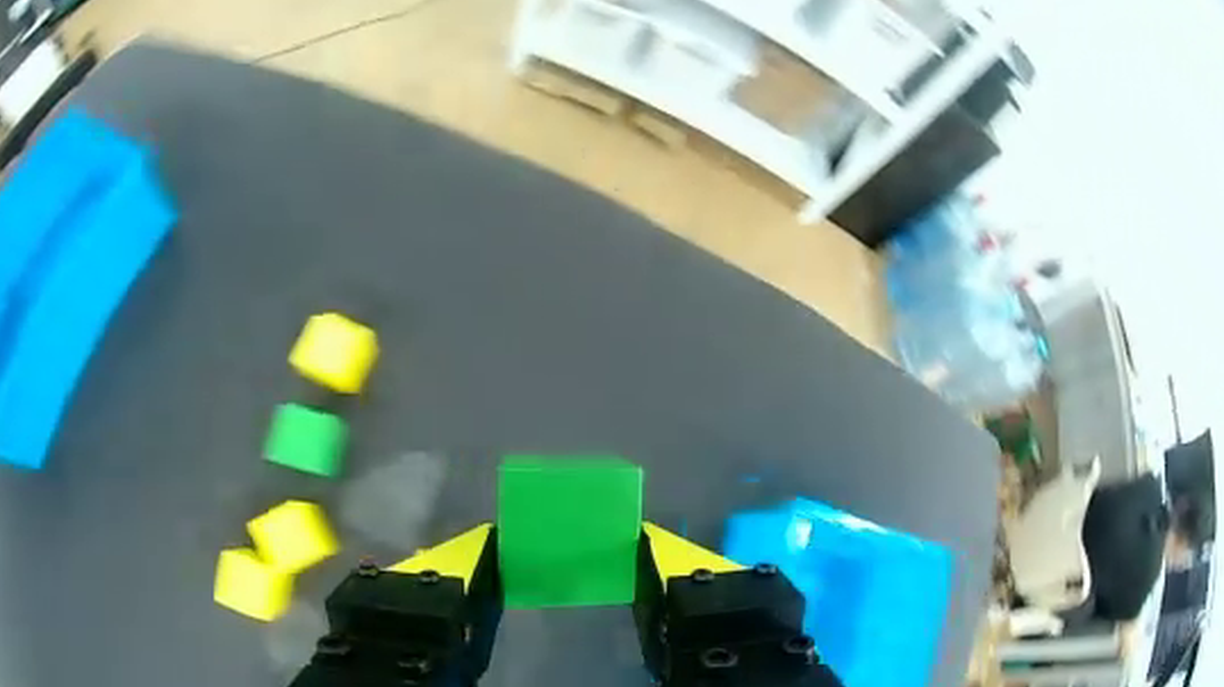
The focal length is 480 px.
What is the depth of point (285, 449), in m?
0.209
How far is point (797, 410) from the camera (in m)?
0.333
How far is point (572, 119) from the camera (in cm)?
136.4
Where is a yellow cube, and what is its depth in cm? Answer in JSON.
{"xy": [333, 351], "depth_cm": 23.2}
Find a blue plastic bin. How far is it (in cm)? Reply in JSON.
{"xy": [874, 583], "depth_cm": 29.1}
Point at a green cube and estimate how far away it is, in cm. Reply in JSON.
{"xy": [565, 508], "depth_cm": 11.7}
